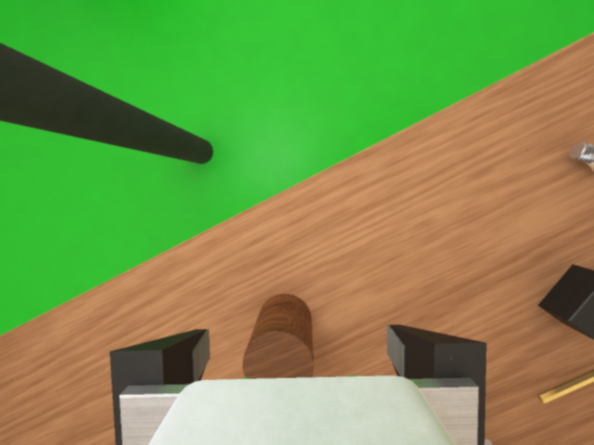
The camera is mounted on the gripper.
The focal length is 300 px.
> distance from fingertips to the block seen at (573, 299)? I need it in centimeters.
Approx. 24.1 centimetres.
> distance from fingertips to the cylinder? I need it in centimeters.
Approx. 5.3 centimetres.
> distance from fingertips to the driver bit? I need it in centimeters.
Approx. 28.4 centimetres.
> distance from fingertips to the spot at (393, 149)? I need it in centimeters.
Approx. 18.0 centimetres.
